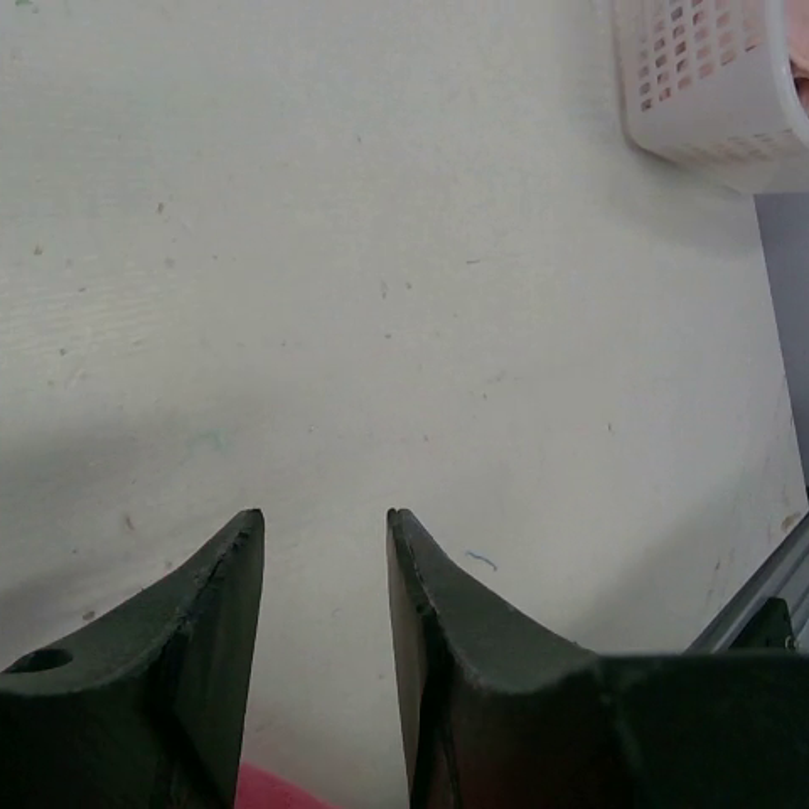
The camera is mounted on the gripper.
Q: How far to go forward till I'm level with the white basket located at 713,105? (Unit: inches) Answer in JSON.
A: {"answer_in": 11.5}
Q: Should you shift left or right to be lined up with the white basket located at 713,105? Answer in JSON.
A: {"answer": "right"}
